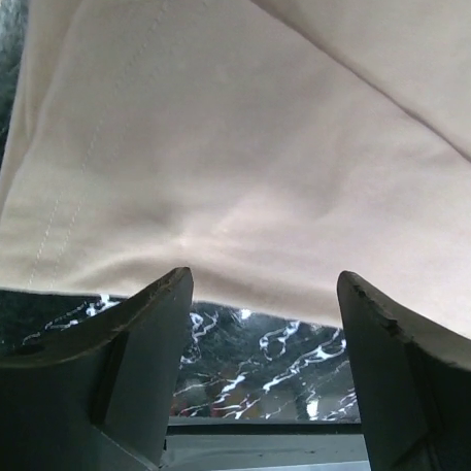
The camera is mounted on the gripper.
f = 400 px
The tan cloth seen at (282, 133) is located 5 cm from the end effector's fingertips.
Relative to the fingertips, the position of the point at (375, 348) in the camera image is lower.
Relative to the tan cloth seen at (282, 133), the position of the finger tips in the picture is lower.
